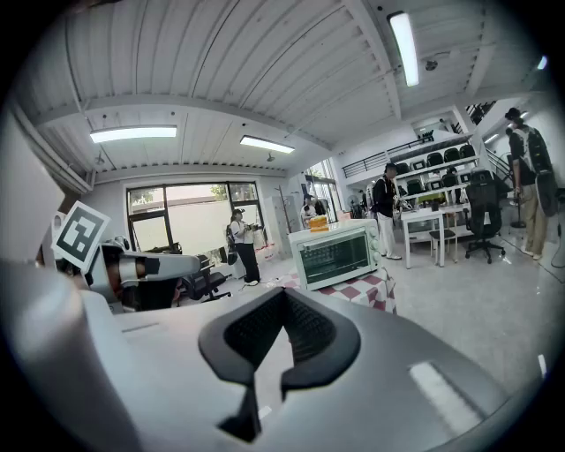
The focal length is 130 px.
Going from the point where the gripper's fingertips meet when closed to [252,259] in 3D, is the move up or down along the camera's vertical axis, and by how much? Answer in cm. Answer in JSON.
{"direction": "down", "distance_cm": 72.0}

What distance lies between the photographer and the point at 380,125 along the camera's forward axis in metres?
2.341

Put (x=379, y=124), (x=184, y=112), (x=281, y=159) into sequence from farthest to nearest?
1. (x=281, y=159)
2. (x=379, y=124)
3. (x=184, y=112)

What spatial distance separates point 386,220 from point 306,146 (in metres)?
2.533

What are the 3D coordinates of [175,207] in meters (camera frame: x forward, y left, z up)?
(2.579, 2.576, 0.290)

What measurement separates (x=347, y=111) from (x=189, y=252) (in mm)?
4531

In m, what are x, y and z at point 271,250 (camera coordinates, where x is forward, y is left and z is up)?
(3.649, 0.397, -0.863)

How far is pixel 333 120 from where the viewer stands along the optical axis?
7.577 ft

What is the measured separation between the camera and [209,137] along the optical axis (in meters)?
2.009

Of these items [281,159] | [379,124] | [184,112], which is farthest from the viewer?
[281,159]

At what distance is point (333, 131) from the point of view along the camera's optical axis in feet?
8.879

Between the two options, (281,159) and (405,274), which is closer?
(405,274)

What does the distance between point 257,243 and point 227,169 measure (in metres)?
2.146

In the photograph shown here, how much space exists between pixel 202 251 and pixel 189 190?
153.3 centimetres

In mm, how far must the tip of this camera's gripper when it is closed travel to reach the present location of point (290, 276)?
773

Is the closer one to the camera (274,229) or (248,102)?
(248,102)

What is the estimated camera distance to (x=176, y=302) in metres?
1.882

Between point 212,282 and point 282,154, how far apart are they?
10.940 ft

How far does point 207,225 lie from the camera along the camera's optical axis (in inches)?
119.77

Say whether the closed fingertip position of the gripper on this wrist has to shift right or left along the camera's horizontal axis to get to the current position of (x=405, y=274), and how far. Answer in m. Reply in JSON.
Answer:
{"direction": "right", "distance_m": 1.706}

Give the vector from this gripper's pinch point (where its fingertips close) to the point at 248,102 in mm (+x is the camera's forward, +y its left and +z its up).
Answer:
(1440, 539, 1767)

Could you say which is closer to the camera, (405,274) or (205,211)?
(405,274)

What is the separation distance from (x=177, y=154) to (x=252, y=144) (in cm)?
160.8

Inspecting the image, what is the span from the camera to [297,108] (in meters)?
1.875

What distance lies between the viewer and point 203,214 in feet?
9.883

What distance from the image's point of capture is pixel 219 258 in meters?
3.078

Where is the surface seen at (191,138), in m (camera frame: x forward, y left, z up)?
(1.844, 1.672, 1.439)
